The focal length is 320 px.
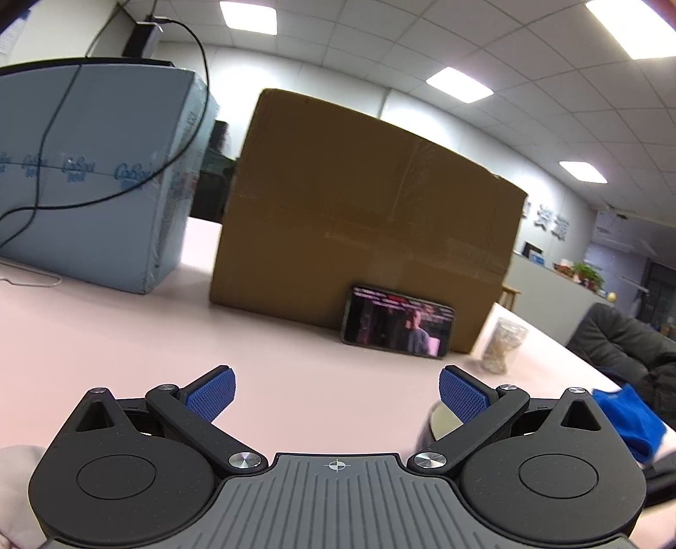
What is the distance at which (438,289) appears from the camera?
448mm

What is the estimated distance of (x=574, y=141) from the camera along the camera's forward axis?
9.183 feet

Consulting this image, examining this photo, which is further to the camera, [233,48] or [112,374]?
[233,48]

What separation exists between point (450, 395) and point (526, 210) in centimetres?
549.2

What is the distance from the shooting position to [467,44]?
2.01 m

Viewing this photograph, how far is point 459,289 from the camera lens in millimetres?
453

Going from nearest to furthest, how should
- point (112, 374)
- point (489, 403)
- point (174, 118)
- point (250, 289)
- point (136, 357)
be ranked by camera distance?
1. point (489, 403)
2. point (112, 374)
3. point (136, 357)
4. point (174, 118)
5. point (250, 289)

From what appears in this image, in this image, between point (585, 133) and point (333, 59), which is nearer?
point (585, 133)

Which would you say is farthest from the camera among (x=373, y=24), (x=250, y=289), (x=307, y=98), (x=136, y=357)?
(x=373, y=24)

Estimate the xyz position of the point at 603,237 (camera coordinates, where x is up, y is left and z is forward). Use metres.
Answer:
(1.050, -5.131, 4.453)

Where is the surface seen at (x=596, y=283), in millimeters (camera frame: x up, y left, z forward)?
(118, -3408, 3135)

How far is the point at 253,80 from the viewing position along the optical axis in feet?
11.11

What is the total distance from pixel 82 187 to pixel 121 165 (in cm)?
6.4

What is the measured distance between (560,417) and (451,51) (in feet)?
11.01

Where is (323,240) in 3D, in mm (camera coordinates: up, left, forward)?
(65, 19, 396)

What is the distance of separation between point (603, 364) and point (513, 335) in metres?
1.62

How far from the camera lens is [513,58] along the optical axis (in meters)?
1.89

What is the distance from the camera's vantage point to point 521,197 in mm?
430

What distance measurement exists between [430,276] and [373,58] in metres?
3.66

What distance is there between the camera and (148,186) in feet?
1.01

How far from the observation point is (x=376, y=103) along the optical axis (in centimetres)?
374.4

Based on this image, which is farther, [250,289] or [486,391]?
[250,289]

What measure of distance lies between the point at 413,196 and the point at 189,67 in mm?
4551
